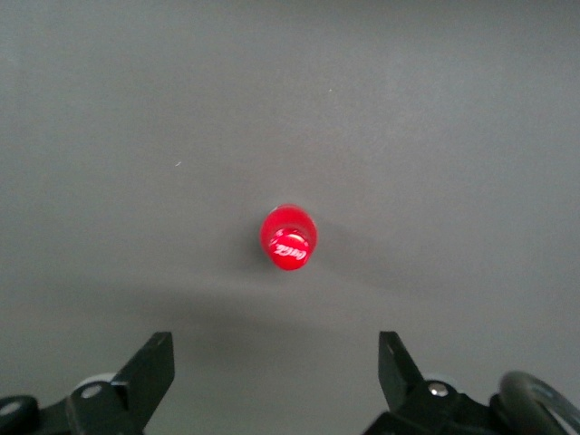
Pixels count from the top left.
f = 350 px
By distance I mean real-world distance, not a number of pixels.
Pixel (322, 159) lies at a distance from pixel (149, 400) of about 0.331 metres.
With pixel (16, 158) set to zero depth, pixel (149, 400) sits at -0.272 metres.
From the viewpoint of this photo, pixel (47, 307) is 0.403 metres away.
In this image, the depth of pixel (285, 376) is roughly 0.425 metres.
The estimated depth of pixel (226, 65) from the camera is 0.401 metres.
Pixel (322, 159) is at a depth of 0.412 metres.
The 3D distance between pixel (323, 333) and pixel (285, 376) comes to 0.070 metres.
